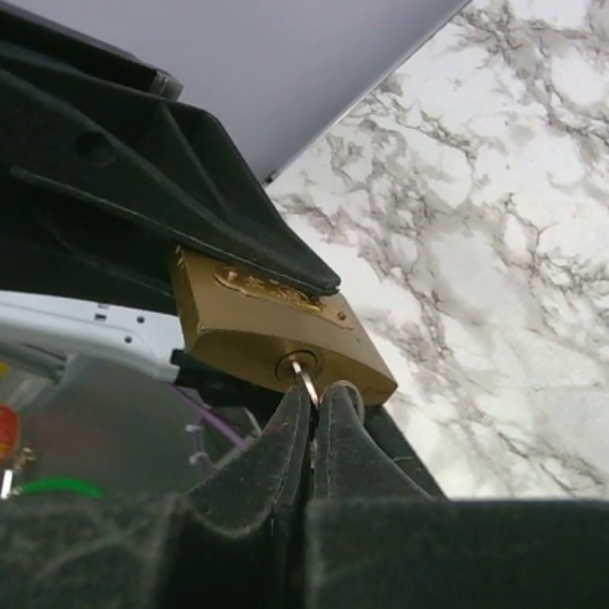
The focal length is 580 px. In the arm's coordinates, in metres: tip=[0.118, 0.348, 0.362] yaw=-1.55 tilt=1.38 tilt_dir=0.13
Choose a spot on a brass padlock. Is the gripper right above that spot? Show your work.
Brass padlock: pixel (247, 325)
Going straight down, the gripper lands at: (557, 543)
Gap right in the image ≈ -0.010 m
Gap up in the image ≈ 0.015 m
Image right, in the arm's axes = (cos(yaw), sin(yaw)) = (cos(-1.55), sin(-1.55)) = (0.021, -1.000)
Image up, in the arm's axes = (-sin(yaw), cos(yaw)) = (1.000, 0.021)
Move = gap right × image right + gap up × image up = -0.010 × (0.021, -1.000) + 0.015 × (1.000, 0.021) = (0.015, 0.010) m
New position = tip + move = (0.118, 0.348) + (0.015, 0.010) = (0.133, 0.358) m
Distance to move = √(0.015² + 0.010²) = 0.018 m
Lined up (within 0.02 m)? 0.018 < 0.02, so yes
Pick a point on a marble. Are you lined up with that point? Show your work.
Marble: pixel (561, 212)
Going straight down, the gripper lands at: (557, 543)
Gap right in the image ≈ 0.053 m
Gap up in the image ≈ 0.279 m
Image right, in the arm's axes = (cos(yaw), sin(yaw)) = (cos(-1.55), sin(-1.55)) = (0.021, -1.000)
Image up, in the arm's axes = (-sin(yaw), cos(yaw)) = (1.000, 0.021)
Move = gap right × image right + gap up × image up = 0.053 × (0.021, -1.000) + 0.279 × (1.000, 0.021) = (0.280, -0.047) m
New position = tip + move = (0.118, 0.348) + (0.280, -0.047) = (0.398, 0.301) m
Distance to move = √(0.280² + (-0.047)²) = 0.284 m
Lined up (within 0.02 m)? 0.284 ≥ 0.02, so no
